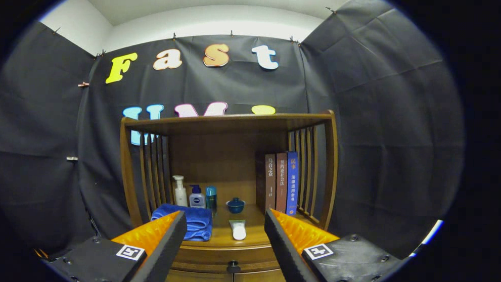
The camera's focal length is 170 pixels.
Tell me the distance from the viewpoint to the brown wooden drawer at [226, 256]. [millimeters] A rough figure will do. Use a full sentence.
Relative to the camera, the brown wooden drawer at [226, 256] sits at a depth of 337mm.
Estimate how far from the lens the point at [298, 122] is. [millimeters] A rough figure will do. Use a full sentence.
Judging by eye, the point at [298, 122] is 466mm from the camera.
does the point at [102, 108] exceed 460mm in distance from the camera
Yep
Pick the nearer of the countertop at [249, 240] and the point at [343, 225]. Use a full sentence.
Comparing the countertop at [249, 240] with the point at [343, 225], the nearer to the camera is the countertop at [249, 240].
